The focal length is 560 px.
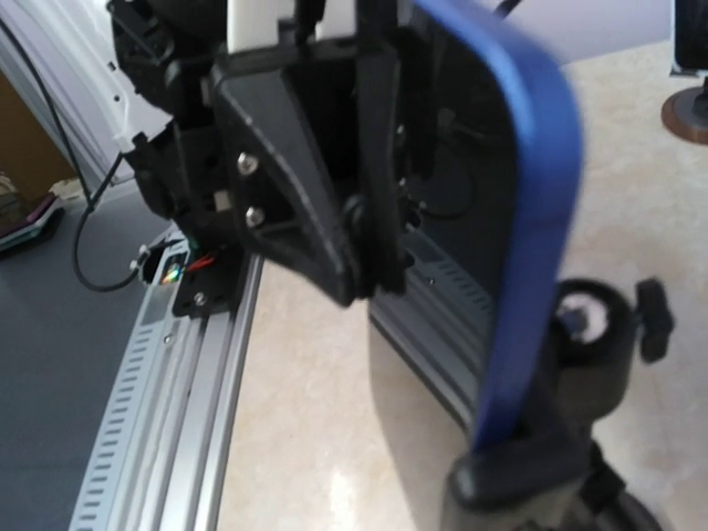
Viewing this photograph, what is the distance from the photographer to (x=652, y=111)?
1.629ft

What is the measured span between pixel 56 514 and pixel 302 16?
1.378 ft

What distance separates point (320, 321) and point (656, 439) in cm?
26.5

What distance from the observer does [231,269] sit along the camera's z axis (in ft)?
1.745

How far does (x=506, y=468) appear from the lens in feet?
0.283

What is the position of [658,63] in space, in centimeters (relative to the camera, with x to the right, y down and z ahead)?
(33.5, -21.8, 54.4)

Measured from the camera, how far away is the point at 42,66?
0.672m

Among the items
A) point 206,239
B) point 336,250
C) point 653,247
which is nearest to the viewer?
point 336,250

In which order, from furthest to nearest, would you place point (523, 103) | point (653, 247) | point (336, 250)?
point (653, 247) > point (336, 250) > point (523, 103)

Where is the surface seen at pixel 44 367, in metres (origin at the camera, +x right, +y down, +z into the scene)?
(-0.317, 0.106, 0.542)

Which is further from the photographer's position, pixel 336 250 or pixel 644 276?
pixel 644 276

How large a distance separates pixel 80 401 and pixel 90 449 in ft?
0.208

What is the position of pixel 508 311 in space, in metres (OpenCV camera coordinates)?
(0.019, 0.006, 0.067)

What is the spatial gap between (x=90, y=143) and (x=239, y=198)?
663 millimetres

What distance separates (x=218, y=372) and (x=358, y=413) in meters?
0.138

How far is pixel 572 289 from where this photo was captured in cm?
13.0

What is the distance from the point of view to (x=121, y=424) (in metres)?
0.450

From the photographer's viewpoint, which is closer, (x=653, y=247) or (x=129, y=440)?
(x=653, y=247)

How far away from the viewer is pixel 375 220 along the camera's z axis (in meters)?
0.142

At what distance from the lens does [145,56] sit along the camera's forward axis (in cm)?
29.3

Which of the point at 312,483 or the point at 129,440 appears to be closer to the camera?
the point at 312,483

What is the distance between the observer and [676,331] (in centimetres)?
33.9

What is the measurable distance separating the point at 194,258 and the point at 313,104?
1.335 ft
